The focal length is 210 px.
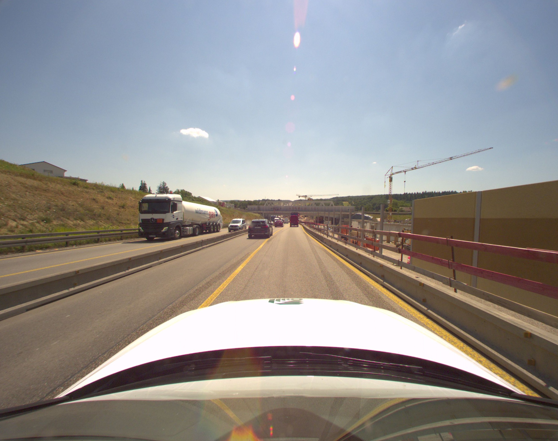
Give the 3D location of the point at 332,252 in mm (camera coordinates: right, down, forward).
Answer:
(2298, 1534, 9722)

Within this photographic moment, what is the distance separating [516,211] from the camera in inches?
319

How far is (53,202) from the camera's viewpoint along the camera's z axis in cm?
1836

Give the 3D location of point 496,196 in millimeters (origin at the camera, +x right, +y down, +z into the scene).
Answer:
(9114, -964, 8888)

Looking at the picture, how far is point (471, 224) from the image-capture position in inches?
397

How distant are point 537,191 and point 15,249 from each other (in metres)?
22.1

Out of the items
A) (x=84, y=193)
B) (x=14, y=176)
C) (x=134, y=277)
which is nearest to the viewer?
(x=134, y=277)

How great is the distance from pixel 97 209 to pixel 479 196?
3092 centimetres

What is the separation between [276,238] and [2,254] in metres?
14.7

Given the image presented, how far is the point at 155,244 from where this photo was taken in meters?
13.5

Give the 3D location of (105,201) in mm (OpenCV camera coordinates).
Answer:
(-21239, -2113, 25028)

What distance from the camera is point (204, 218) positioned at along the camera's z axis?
23.2 m

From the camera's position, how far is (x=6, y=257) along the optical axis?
905cm

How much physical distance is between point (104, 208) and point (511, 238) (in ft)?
106

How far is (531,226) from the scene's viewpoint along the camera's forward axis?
762 centimetres

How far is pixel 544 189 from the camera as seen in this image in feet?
23.7

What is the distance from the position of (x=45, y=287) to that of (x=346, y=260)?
7.87m

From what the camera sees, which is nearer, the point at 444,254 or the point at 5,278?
the point at 5,278

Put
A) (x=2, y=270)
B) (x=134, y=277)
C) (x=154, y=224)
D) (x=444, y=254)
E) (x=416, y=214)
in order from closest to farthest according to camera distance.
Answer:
(x=134, y=277) < (x=2, y=270) < (x=444, y=254) < (x=416, y=214) < (x=154, y=224)

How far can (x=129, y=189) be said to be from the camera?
107 ft

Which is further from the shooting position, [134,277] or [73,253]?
[73,253]

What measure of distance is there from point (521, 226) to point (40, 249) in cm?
2197

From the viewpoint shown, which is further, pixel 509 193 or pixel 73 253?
pixel 73 253
